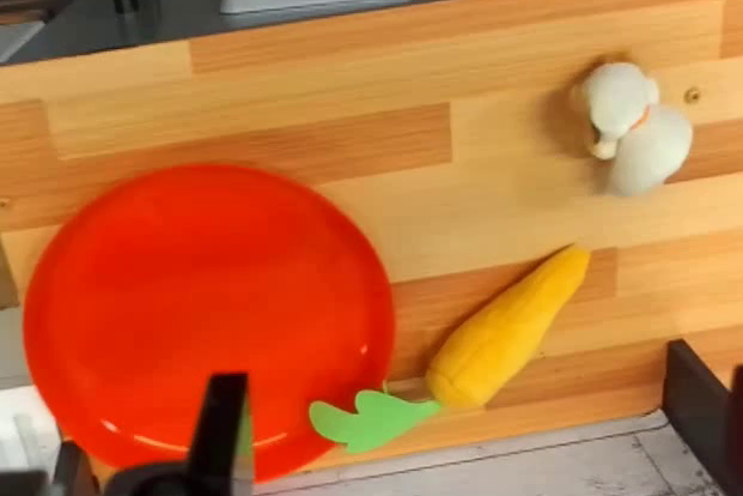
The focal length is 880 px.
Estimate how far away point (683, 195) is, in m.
0.458
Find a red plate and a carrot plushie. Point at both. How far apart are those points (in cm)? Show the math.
Red plate: at (201, 278), depth ≈ 44.9 cm
Carrot plushie: at (506, 332), depth ≈ 45.6 cm
Difference in the image plane ≈ 16.0 cm
Depth difference = 45.6 − 44.9 = 0.7 cm
Straight-line distance = √(difference in the image plane² + depth difference²) = √(16.0² + 0.7²) = 16.0 cm
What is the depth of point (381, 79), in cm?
41.4
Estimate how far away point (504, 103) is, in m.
0.426
